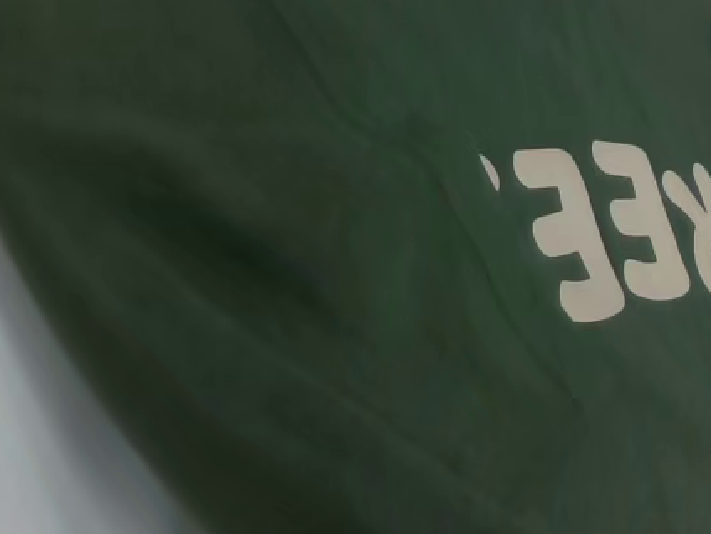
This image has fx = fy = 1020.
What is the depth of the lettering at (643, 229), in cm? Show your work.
Physical size ≈ 5.2 cm
Edge pixels: (621, 145), (662, 299)
Size in the image = √((662 − 621)² + (299 − 145)²) = 159 px
Depth = focal length × physical size ÷ size in the image = 1020 × 5.2 ÷ 159 = 33.4 cm
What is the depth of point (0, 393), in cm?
18.0
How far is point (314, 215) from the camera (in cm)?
22.8
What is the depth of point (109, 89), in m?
0.20
